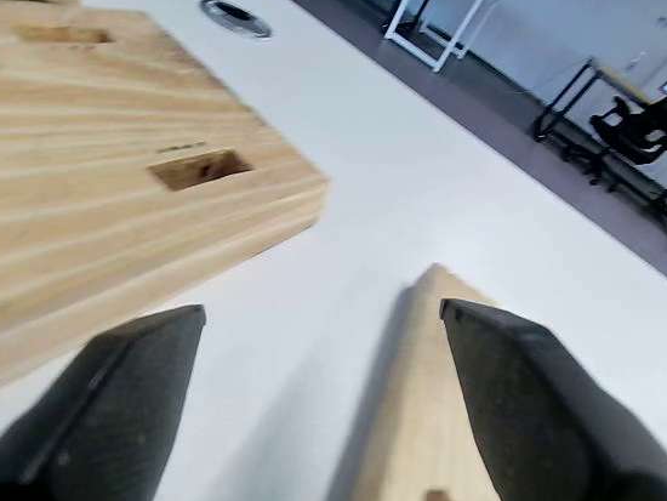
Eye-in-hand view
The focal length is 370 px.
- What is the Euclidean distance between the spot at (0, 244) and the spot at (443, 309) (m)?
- 0.112 meters.
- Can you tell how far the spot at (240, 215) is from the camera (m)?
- 0.137 meters.
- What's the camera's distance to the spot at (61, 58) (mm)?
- 151 millimeters.
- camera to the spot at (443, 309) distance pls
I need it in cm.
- 9.9 centimeters.
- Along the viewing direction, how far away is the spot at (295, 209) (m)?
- 0.163 meters.
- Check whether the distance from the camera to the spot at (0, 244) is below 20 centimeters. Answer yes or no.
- Yes.
